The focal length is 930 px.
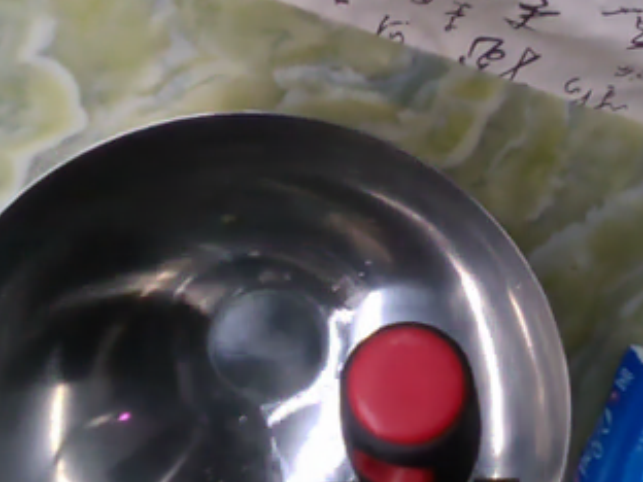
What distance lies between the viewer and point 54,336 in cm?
43.5

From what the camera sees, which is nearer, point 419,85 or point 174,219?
point 174,219

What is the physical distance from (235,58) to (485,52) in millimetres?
136

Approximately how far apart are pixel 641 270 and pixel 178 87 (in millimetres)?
287

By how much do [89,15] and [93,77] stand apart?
0.031 m

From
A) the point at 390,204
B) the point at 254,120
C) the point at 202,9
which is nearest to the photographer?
the point at 254,120

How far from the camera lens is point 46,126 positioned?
509mm

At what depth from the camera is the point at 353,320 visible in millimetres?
522

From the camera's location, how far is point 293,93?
51.1cm

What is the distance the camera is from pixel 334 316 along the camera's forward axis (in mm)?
525

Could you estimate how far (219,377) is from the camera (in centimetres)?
53.2

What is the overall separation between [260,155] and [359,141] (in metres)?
0.044

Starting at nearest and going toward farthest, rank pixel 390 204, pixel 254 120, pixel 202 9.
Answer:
pixel 254 120, pixel 390 204, pixel 202 9

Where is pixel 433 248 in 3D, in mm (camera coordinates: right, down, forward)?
(53, 3, 436)

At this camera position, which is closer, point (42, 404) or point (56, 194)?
point (56, 194)

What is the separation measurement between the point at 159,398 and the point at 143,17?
19.7cm

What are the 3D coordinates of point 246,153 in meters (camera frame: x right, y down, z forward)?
(-0.032, -0.038, 0.406)

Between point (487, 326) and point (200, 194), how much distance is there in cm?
14.8

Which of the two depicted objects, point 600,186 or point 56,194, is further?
point 600,186

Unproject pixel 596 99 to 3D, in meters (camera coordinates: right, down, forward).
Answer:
(0.157, -0.081, 0.519)

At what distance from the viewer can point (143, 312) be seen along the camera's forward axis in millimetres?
485

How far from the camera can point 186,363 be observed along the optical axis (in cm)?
52.0

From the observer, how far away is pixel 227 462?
1.548 ft
